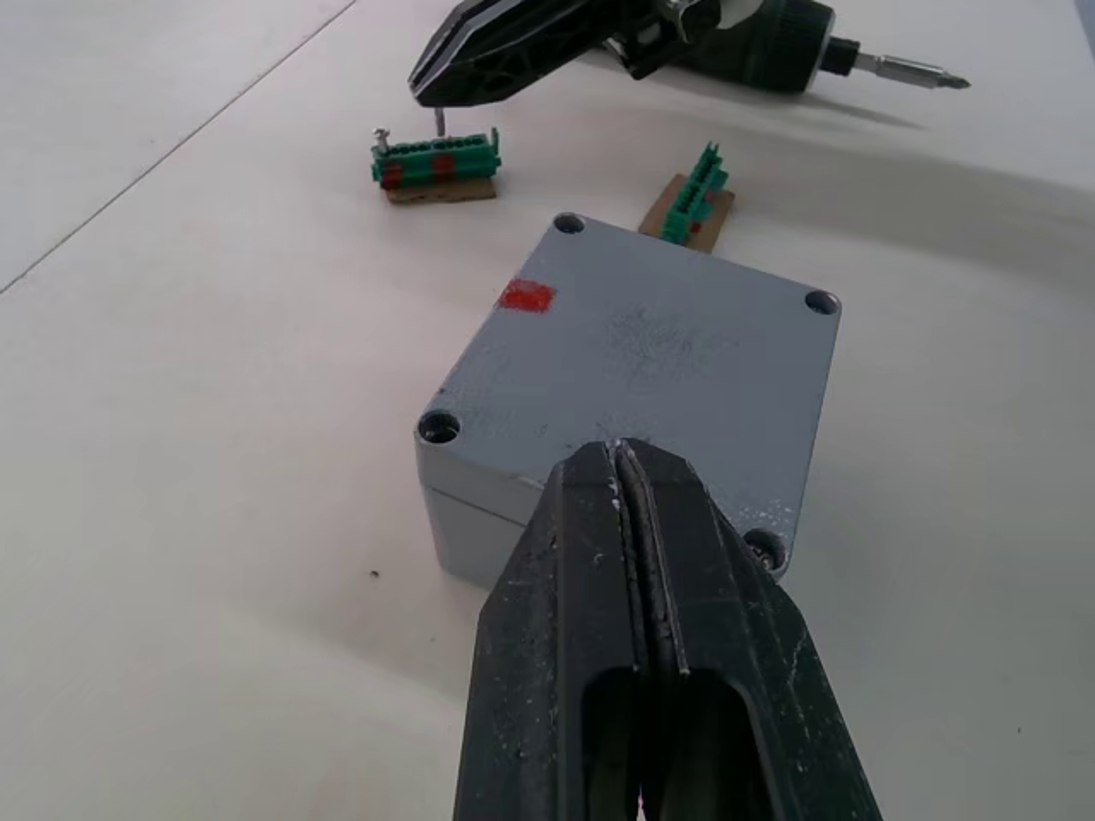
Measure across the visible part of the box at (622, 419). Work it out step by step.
True size ≈ 6.6 cm
Edges: (442, 383), (809, 458)
Size in pixels = √((809 − 442)² + (458 − 383)²) = 375 px
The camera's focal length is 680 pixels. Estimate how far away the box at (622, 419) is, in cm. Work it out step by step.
Distance from the camera = focal length × true size ÷ size in pixels = 680 × 6.6 ÷ 375 = 12.0 cm
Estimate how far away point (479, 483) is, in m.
0.115
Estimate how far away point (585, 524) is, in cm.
7.3
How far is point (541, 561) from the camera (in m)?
0.068
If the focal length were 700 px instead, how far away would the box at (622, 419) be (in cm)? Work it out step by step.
Distance from the camera = focal length × true size ÷ size in pixels = 700 × 6.6 ÷ 375 = 12.3 cm
